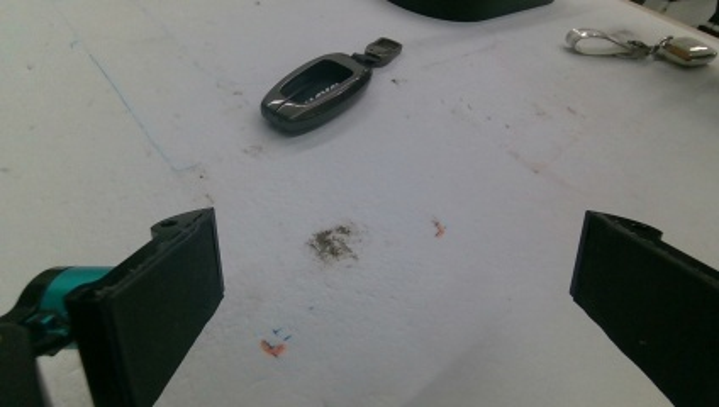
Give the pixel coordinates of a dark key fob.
(316,90)
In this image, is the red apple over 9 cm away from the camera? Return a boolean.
I can't answer that: there isn't a red apple in the photo.
